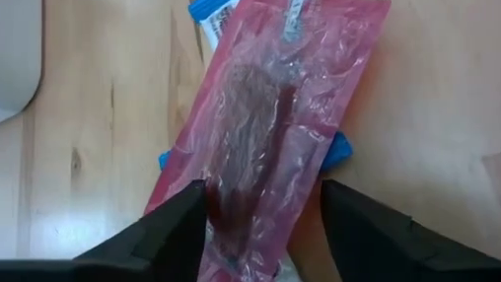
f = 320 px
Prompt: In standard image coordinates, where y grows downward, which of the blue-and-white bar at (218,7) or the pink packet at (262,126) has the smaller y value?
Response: The blue-and-white bar.

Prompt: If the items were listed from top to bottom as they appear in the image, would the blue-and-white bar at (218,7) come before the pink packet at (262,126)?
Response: Yes.

